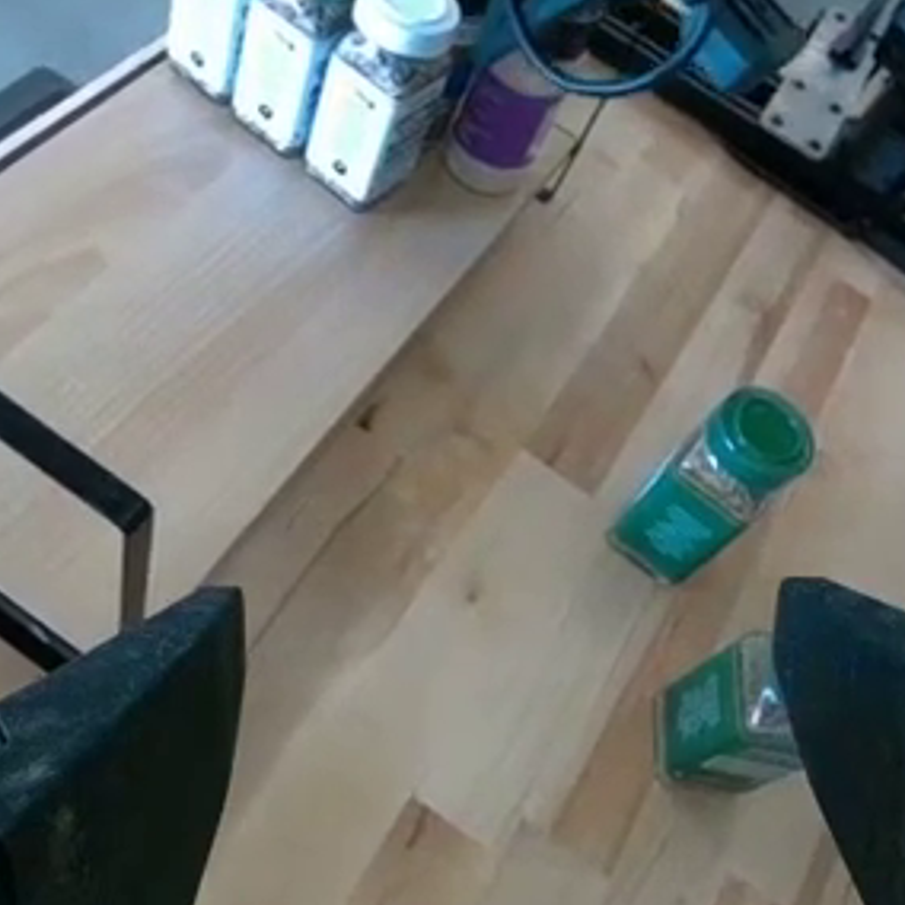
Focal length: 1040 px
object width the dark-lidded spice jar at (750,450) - 4 centimeters.
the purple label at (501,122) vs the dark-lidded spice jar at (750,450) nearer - The dark-lidded spice jar.
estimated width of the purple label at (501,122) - 4 centimeters.
